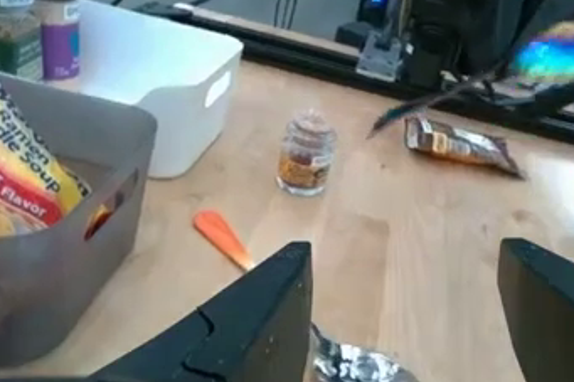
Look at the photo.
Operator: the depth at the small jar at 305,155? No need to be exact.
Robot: 42 centimetres.
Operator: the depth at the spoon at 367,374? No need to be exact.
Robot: 27 centimetres.
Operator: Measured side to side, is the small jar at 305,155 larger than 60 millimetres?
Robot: No.
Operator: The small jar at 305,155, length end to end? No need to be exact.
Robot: 6 centimetres.
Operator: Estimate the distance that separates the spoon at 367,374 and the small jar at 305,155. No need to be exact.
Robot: 19 centimetres.
